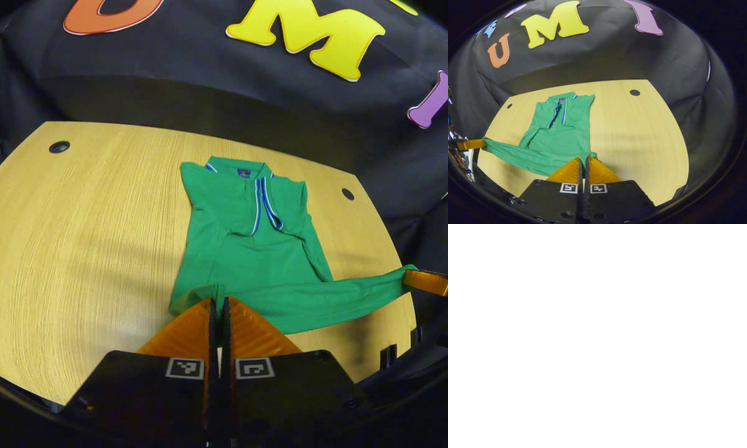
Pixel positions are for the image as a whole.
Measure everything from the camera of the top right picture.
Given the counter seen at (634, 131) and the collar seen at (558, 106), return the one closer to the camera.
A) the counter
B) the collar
A

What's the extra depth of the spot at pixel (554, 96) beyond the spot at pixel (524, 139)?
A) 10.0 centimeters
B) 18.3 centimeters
B

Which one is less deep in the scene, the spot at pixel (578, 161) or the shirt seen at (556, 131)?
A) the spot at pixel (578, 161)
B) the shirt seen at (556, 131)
A

